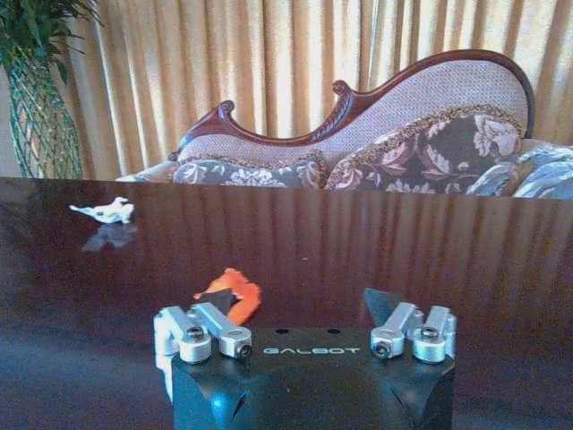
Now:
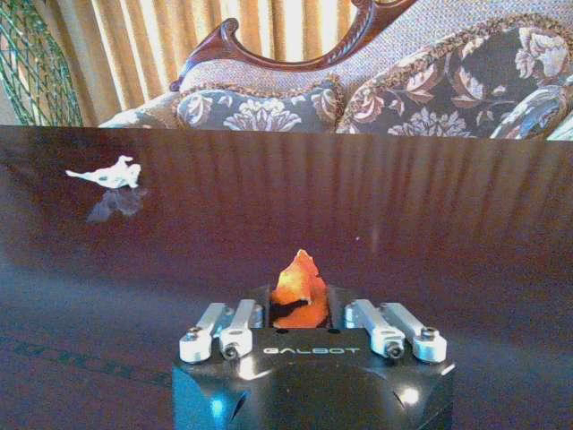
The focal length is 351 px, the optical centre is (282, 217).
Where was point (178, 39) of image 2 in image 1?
[180, 118]
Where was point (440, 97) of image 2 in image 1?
[411, 170]
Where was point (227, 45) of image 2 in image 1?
[224, 122]
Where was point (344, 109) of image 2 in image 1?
[327, 180]
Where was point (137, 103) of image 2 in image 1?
[137, 170]
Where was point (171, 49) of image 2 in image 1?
[173, 125]
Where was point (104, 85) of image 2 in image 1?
[108, 155]
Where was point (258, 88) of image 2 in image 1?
[249, 159]
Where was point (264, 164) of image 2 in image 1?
[239, 209]
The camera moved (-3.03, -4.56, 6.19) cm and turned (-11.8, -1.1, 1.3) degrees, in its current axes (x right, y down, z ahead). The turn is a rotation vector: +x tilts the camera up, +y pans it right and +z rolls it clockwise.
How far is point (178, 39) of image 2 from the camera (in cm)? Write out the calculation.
Same point in image 1: (180, 118)
Lens distortion: small
Corrected for the turn = (180, 118) rotated by (11.8, 1.1, -1.3) degrees = (176, 37)
Parallax in x = 176 − 178 = -2 px, too small to triangulate
Estimated depth ≈ 212.6 cm
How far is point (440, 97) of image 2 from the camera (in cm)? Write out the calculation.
Same point in image 1: (411, 170)
Lens distortion: small
Corrected for the turn = (411, 170) rotated by (11.8, 1.1, -1.3) degrees = (424, 89)
Parallax in x = 424 − 440 = -16 px
Pixels from centre = 424 − 282 = 142 px
Depth = (focal length × move right − pixels from centre × move ahead) / parallax = (351 × (-3.03) − 142 × 6.19) / (-16) = (-1063.53 − 878.98) / (-16) = -1942.51 / (-16) = 121.4 cm
